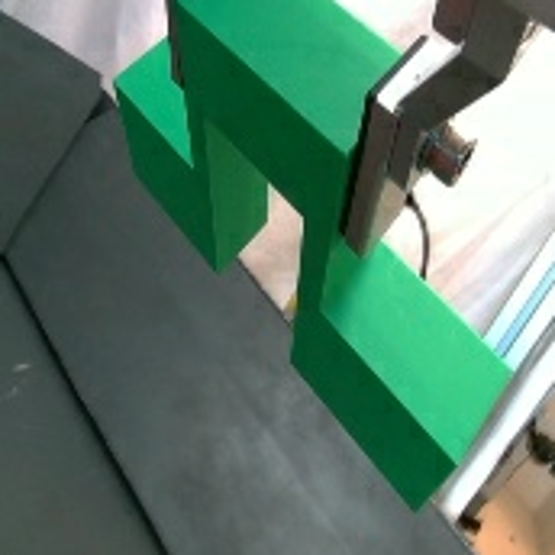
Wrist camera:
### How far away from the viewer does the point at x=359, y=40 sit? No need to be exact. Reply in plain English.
Roughly 5 inches.

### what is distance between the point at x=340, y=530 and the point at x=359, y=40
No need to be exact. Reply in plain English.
My estimate is 15 inches.

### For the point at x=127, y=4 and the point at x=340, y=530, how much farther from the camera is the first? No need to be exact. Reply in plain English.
10 inches more distance.

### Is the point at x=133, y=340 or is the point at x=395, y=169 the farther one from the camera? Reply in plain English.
The point at x=133, y=340 is the more distant one.

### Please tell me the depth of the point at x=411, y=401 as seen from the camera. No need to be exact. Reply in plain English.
Approximately 6 inches.

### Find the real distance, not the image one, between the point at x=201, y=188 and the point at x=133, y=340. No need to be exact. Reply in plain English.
Around 14 inches.

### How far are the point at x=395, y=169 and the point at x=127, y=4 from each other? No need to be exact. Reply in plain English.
Looks like 28 inches.

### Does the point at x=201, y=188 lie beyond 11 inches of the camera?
Nope.

